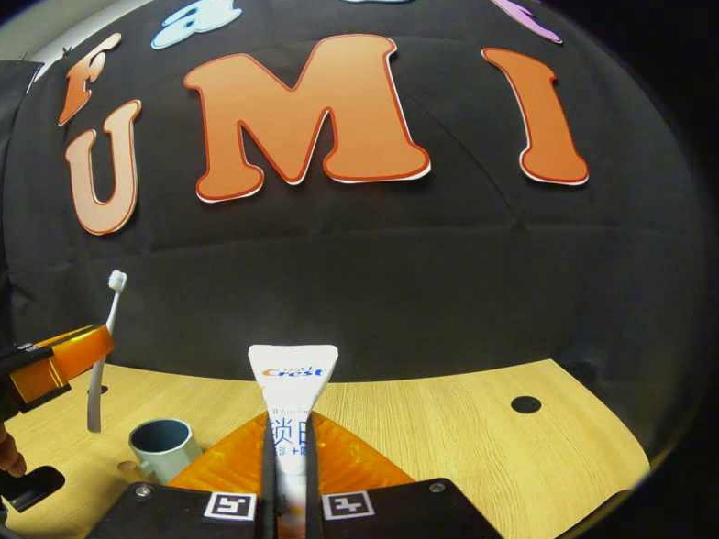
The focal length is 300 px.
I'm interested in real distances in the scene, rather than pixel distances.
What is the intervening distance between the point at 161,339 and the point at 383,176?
1.774 ft

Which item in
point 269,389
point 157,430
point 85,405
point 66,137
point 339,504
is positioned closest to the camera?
point 339,504

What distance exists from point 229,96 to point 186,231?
26.9 cm

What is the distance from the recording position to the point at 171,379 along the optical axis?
47.8cm

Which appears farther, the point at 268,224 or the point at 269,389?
the point at 268,224

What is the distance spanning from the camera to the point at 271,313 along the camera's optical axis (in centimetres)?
45.3

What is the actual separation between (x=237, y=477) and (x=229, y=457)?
1.5cm

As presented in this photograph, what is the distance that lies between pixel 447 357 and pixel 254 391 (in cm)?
34.1

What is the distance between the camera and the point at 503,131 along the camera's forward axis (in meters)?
0.344

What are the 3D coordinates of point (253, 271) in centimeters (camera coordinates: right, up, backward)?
(-16.3, -0.3, -43.4)

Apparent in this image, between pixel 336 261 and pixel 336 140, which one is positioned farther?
pixel 336 261

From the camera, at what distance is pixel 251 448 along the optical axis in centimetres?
9.2

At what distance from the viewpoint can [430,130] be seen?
355 millimetres

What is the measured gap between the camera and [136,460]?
221mm

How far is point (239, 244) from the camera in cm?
42.3

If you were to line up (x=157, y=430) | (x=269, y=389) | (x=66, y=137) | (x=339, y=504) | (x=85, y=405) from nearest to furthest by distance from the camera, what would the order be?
(x=339, y=504), (x=269, y=389), (x=157, y=430), (x=85, y=405), (x=66, y=137)

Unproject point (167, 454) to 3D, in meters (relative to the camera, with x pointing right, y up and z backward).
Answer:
(-0.159, -0.189, -0.170)

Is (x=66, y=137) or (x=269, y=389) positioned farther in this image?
(x=66, y=137)

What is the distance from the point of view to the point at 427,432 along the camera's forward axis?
1.088 feet

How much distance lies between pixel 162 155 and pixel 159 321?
1.206ft

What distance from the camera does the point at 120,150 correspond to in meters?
0.388

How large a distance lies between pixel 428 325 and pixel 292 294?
0.219 meters

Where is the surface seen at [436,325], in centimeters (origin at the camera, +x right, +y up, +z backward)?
(12.4, -9.6, -44.2)
